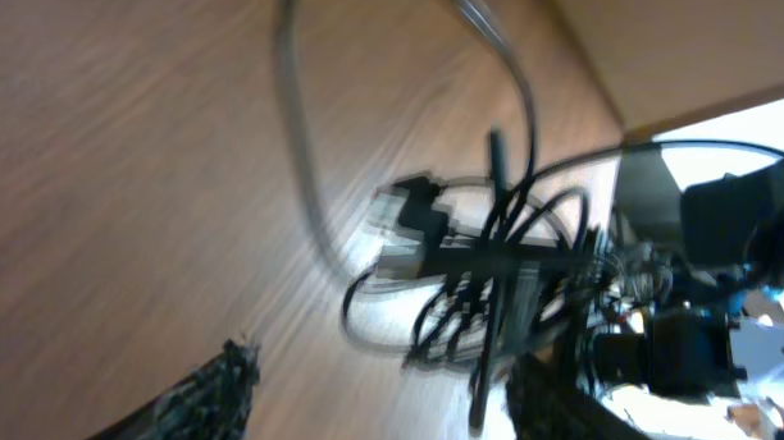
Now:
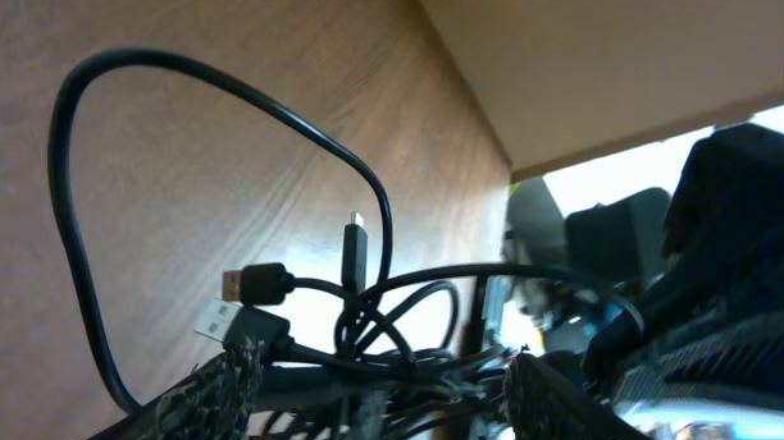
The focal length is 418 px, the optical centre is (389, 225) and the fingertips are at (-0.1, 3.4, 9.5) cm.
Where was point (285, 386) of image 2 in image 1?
[453, 259]
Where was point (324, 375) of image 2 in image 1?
[485, 251]
